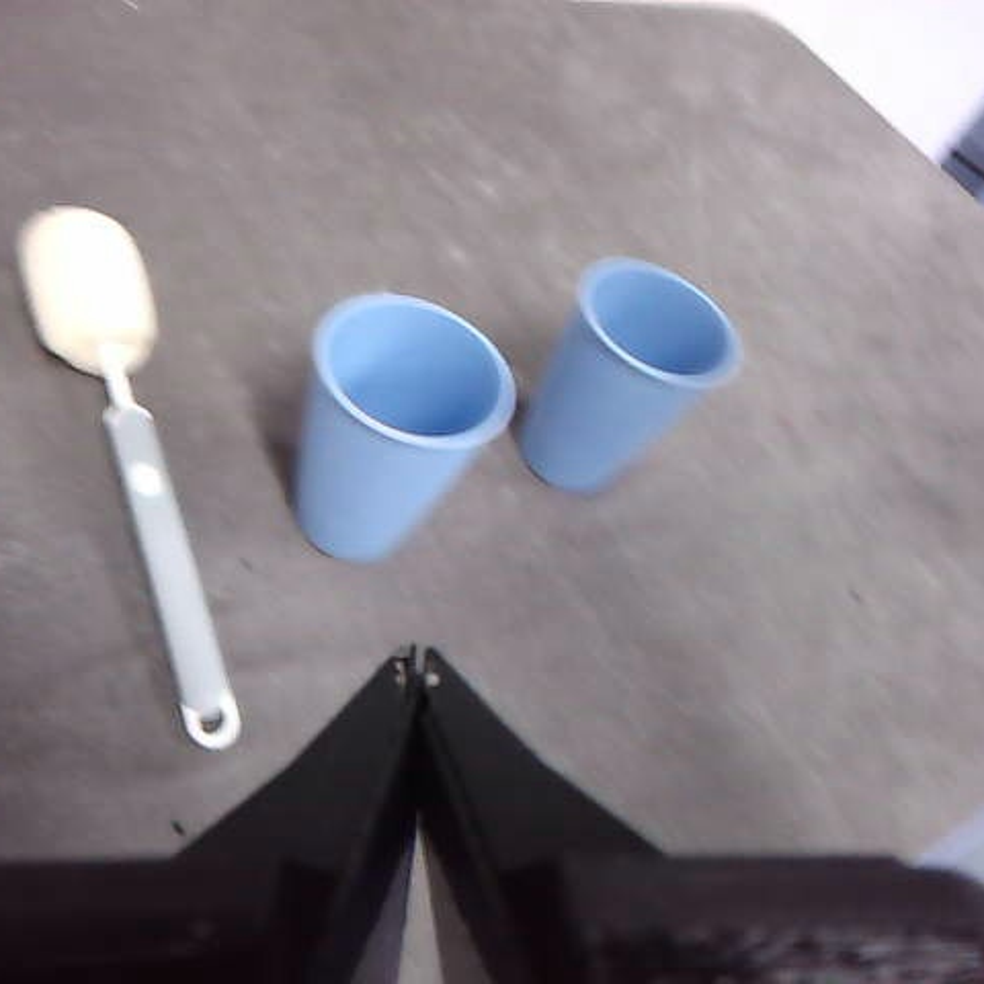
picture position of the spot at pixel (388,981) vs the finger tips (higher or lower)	lower
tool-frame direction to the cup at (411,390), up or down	down
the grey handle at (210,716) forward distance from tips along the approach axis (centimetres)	21
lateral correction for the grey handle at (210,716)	left
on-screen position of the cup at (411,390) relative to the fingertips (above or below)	above
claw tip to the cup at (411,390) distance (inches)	12
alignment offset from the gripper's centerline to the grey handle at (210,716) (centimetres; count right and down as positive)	[-8, 14]
